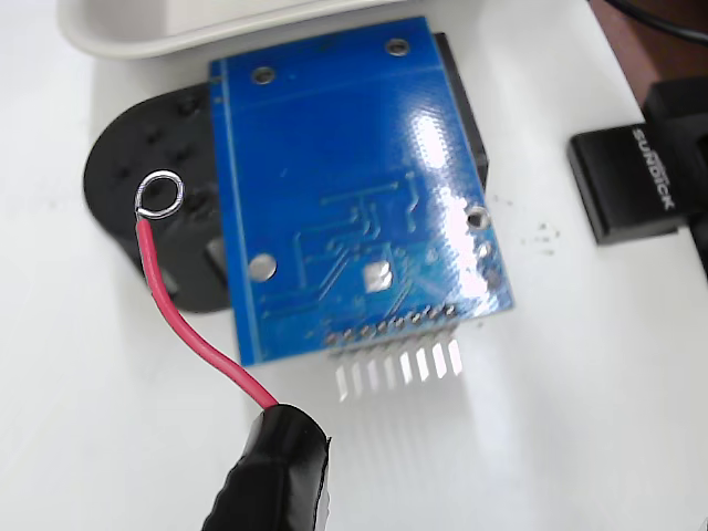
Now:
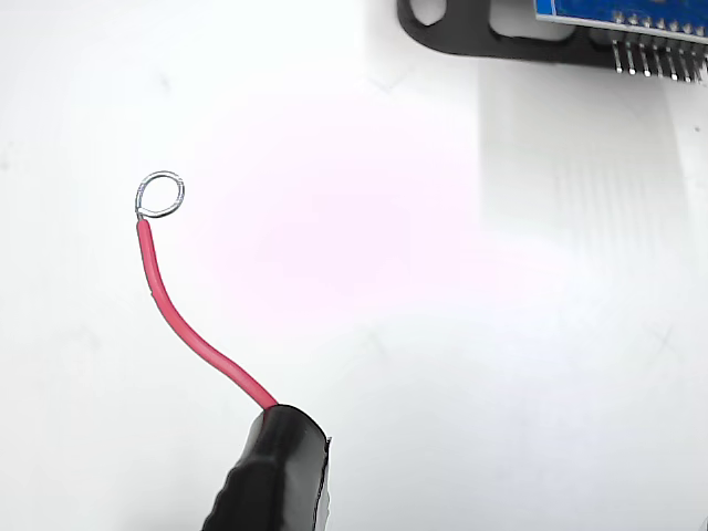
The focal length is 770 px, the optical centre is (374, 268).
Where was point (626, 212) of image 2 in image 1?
[407, 456]
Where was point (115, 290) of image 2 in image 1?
out of view
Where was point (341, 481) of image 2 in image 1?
out of view
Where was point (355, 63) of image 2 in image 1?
[107, 348]
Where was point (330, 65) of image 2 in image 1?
[85, 357]
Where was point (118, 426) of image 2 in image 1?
out of view
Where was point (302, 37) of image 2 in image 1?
[53, 324]
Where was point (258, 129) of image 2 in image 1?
[44, 448]
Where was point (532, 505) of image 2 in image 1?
out of view
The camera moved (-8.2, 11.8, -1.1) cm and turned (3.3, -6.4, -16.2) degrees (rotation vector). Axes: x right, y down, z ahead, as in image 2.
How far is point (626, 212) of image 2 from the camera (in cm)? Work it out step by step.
In image 1: (407, 456)
Lens distortion: too large to triangulate
Depth ≈ 29.6 cm
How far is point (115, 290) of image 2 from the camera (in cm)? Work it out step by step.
In image 1: out of view, so can't triangulate
Depth ≈ 29.0 cm
